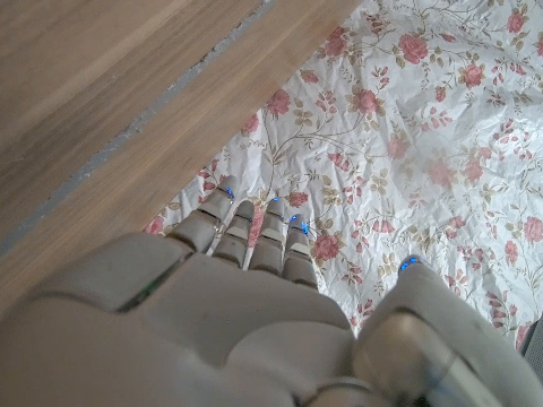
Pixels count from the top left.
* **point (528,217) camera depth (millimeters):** 602
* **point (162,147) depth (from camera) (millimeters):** 342
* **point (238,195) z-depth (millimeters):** 531
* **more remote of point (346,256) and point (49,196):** point (346,256)
